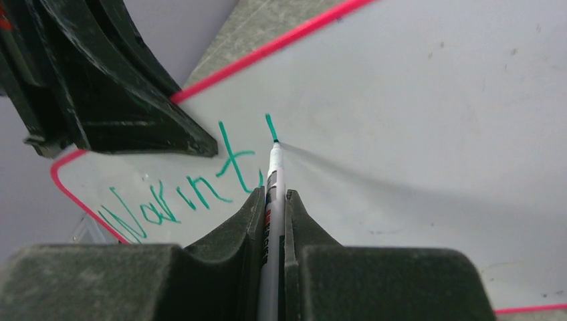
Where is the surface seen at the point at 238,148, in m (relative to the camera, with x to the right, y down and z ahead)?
(-0.035, -0.007, 0.200)

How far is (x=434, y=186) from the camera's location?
19.3cm

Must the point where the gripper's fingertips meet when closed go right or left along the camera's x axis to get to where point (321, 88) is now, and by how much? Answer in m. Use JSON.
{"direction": "right", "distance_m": 0.025}

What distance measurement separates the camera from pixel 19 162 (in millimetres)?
546

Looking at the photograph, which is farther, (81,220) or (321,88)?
(81,220)

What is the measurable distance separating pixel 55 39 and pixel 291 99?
125mm

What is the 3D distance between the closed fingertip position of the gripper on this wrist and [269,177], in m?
0.012

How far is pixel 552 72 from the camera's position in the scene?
5.55 inches

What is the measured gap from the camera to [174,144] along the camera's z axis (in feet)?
0.642

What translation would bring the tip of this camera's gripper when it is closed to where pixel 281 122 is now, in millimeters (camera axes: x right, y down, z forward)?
(1, -42, 33)

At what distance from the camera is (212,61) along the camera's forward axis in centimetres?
64.4

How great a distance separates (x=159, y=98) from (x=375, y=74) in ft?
0.418

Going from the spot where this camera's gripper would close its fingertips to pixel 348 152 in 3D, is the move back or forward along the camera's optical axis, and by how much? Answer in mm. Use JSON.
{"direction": "forward", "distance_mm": 39}

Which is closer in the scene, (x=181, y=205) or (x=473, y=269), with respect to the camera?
(x=473, y=269)

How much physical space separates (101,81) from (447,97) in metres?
0.194

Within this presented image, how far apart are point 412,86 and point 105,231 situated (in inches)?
26.85

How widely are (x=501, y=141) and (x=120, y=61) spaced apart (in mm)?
223

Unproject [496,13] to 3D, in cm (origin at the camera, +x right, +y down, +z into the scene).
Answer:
(9.5, -6.7, 13.1)

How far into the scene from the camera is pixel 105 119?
0.587 feet

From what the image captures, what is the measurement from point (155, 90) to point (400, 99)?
0.474 ft

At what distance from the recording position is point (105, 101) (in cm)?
17.2

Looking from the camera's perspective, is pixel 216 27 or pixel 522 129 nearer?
pixel 522 129

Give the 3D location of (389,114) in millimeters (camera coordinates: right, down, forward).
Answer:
(59, -26, 168)

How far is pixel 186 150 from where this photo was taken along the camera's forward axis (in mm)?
198

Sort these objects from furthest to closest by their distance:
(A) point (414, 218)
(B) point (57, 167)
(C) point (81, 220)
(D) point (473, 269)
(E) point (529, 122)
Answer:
(C) point (81, 220) → (B) point (57, 167) → (A) point (414, 218) → (E) point (529, 122) → (D) point (473, 269)

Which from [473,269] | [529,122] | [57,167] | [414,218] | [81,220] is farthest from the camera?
[81,220]

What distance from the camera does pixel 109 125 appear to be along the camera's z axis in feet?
0.597
